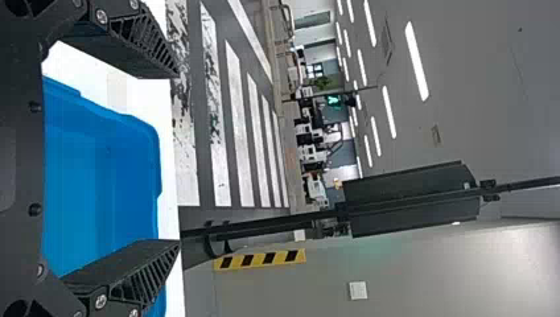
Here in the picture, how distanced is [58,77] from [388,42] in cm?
615.3

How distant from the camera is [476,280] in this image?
2062mm

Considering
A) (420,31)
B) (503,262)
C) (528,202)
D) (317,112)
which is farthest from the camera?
(317,112)

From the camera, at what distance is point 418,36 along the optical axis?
13.959 feet

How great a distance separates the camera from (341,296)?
222.4 centimetres

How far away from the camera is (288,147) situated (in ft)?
25.007

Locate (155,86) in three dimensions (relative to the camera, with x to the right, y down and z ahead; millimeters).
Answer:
(-302, -165, 666)

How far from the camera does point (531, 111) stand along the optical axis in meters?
2.256

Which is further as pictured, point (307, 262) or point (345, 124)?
point (345, 124)

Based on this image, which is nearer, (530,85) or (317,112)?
(530,85)

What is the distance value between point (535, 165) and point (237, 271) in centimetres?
259.0

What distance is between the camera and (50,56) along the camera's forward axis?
1.350ft

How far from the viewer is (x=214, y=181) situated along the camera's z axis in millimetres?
2773

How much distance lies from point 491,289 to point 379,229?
1.127m

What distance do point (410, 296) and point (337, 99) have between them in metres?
5.885

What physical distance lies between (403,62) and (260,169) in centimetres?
318.4

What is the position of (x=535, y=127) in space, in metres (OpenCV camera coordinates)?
(1.975, -0.234, 2.237)

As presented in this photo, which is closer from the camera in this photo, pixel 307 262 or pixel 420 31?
pixel 307 262

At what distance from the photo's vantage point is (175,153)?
2148 millimetres

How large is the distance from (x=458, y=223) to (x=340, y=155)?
6.045 meters

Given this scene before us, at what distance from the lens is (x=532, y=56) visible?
2.163 meters

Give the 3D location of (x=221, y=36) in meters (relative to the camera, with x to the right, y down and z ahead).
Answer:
(-0.814, -1.558, 3.681)

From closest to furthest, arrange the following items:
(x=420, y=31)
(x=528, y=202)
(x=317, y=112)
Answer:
(x=528, y=202) < (x=420, y=31) < (x=317, y=112)
